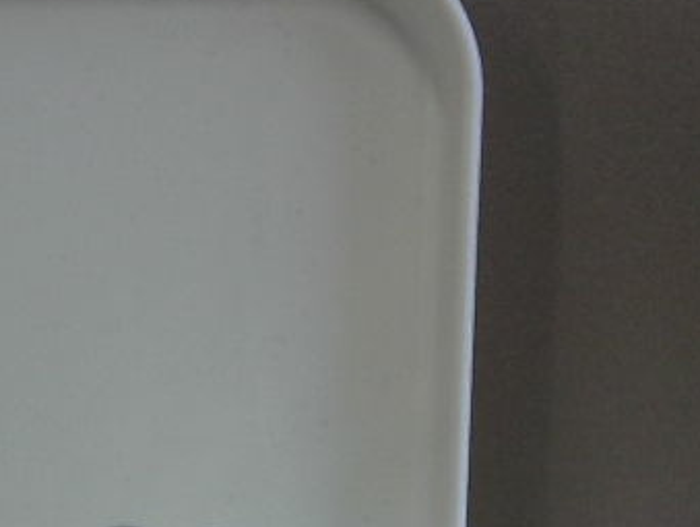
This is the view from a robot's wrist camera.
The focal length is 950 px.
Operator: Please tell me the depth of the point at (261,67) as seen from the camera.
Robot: 193 mm.
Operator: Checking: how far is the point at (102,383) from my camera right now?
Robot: 194 mm.
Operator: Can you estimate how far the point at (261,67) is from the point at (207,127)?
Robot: 16 mm.
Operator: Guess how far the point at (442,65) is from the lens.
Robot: 187 mm.
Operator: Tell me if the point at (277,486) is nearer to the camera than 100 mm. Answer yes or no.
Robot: No.
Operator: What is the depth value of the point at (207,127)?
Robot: 193 mm.
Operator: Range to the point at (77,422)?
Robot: 194 mm.
